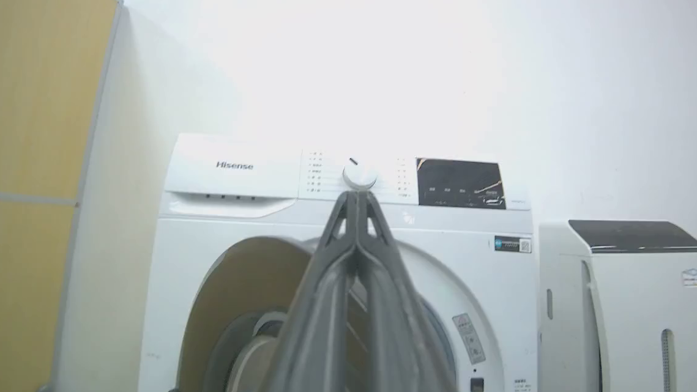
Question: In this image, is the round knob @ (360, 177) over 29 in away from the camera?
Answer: no

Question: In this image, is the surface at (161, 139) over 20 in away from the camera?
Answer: yes

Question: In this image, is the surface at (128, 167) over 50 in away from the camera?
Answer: no

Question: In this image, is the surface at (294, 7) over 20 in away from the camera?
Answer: yes

